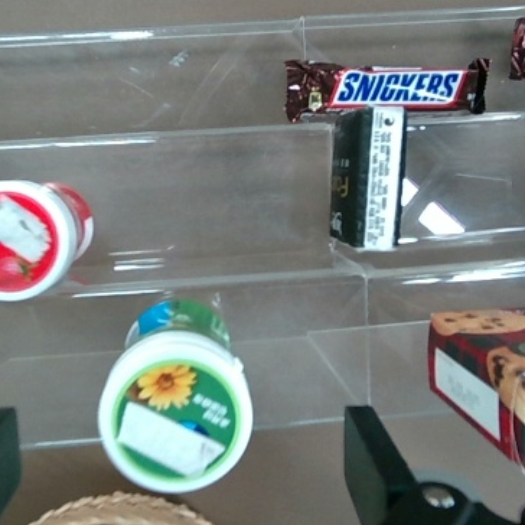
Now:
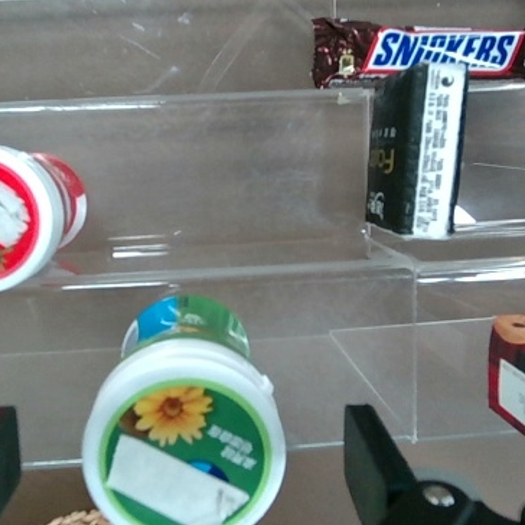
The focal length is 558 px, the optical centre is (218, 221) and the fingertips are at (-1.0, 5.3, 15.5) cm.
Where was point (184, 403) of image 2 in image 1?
[175, 377]
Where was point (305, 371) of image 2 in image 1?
[276, 361]
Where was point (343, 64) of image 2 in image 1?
[312, 99]
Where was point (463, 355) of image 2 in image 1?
[409, 347]
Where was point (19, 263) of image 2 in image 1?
[42, 275]
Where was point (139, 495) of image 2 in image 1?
[142, 448]
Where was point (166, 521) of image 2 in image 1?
[162, 467]
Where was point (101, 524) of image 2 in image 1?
[106, 506]
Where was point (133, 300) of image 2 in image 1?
[134, 305]
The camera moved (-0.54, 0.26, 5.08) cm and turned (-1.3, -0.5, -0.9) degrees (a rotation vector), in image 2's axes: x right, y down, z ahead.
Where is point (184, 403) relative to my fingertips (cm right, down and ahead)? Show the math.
Same point in image 1: (175, 377)
Lens distortion: small
With the camera's turn undone = (175, 377) rotated by (1.3, 0.5, 0.9) degrees = (178, 363)
Shift in y = 363 - 403 = -40 px
Pixels from centre = 363 - 221 = 142 px
Depth = (focal length · move down - pixels from centre · move ahead) / shift = (558 · 0.26 - 142 · 5.08) / (-40) = (145.08 - 721.36) / (-40) = -576.28 / (-40) = 14.4 cm
Right of the camera = (x - centre x) · depth / focal length = (184 - 218) · 14.4 / 558 = -0.9 cm
Down from the camera = (y - centre y) · depth / focal length = (403 - 221) · 14.4 / 558 = 4.7 cm
From the fingertips = (right, down, depth) - fingertips = (-0.9, 4.7, 14.4) - (-1.0, 5.3, 15.5) = (0.1, -0.6, -1.1) cm
Would closing now pinch that exact spot? yes
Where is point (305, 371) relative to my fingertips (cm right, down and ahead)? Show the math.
Same point in image 1: (276, 361)
Lens distortion: small
With the camera's turn undone = (276, 361) rotated by (1.3, 0.5, 0.9) degrees = (279, 349)
Shift in x = 279 - 305 = -26 px
Pixels from centre = 279 - 218 = 61 px
Depth = (focal length · move right - pixels from centre · move ahead) / shift = (558 · (-0.54) - 61 · 5.08) / (-26) = (-301.32 - 309.88) / (-26) = -611.2 / (-26) = 23.5 cm
Right of the camera = (x - centre x) · depth / focal length = (305 - 218) · 23.5 / 558 = 3.7 cm
Down from the camera = (y - centre y) · depth / focal length = (371 - 221) · 23.5 / 558 = 6.3 cm
From the fingertips = (right, down, depth) - fingertips = (3.7, 6.3, 23.5) - (-1.0, 5.3, 15.5) = (4.7, 1.0, 8.0) cm
Would closing now pinch that exact spot? no
